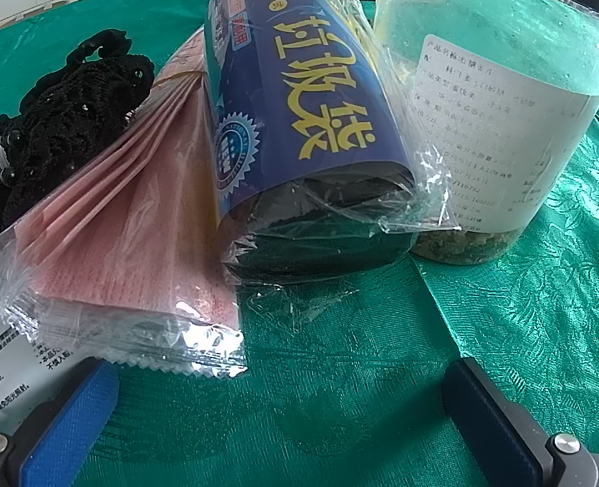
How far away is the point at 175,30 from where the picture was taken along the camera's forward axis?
0.271m

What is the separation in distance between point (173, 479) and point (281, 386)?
0.144 ft

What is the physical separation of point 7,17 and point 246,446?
313.0 cm

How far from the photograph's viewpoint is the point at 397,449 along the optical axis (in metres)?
0.100

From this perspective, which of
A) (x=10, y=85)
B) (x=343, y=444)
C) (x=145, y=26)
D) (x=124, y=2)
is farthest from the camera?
(x=124, y=2)

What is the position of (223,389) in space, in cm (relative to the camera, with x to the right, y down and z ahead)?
(-2.3, 4.5, 11.0)

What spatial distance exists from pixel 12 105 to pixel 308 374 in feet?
0.893

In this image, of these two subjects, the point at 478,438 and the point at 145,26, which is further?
the point at 145,26

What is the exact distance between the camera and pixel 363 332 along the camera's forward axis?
0.125 m

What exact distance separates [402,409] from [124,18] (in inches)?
15.27

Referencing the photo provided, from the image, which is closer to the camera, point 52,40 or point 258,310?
point 258,310

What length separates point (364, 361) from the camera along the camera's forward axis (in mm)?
118

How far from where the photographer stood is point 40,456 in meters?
0.057

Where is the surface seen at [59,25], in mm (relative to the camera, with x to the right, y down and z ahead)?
(-255, -239, 308)

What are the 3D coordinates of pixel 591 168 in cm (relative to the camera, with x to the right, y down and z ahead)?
(18.9, -4.8, 19.1)

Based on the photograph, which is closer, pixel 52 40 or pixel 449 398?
pixel 449 398

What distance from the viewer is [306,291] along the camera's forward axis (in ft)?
0.438

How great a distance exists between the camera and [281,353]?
0.119 meters

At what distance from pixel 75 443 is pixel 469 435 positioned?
0.344 ft

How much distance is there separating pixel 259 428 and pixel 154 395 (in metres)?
0.034

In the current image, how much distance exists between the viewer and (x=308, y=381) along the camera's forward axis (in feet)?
0.373

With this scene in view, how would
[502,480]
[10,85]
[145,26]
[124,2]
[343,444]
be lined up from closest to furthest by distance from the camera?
[502,480], [343,444], [10,85], [145,26], [124,2]

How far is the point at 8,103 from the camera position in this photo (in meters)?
0.214
